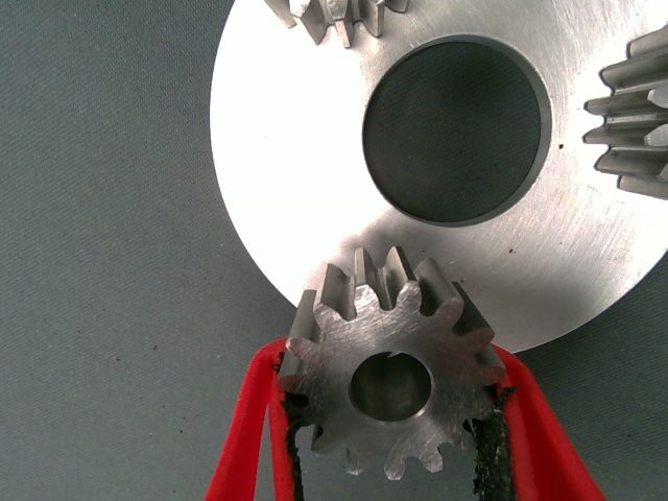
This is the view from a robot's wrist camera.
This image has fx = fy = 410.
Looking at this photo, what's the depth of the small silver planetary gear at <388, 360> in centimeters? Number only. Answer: 8.3
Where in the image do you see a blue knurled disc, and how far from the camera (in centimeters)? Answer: No blue knurled disc in this image
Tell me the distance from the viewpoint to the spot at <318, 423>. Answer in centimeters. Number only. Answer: 7.7
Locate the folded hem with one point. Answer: Not found
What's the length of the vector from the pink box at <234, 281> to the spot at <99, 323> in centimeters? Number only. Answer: Pink box not visible
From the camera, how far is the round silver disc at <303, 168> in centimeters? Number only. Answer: 11.6
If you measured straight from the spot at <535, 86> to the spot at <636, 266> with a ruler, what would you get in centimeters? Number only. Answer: 5.9
